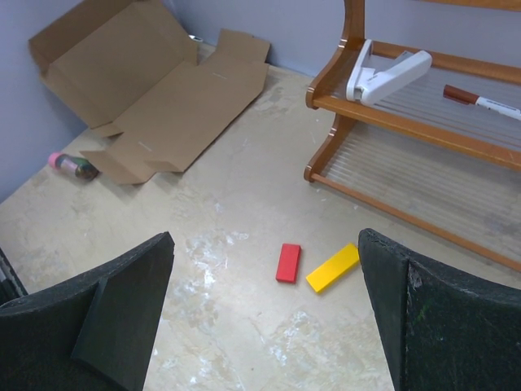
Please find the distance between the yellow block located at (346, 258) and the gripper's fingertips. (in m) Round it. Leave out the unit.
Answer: 0.35
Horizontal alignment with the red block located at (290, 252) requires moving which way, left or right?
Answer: right
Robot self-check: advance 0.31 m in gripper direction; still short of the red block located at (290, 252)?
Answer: no
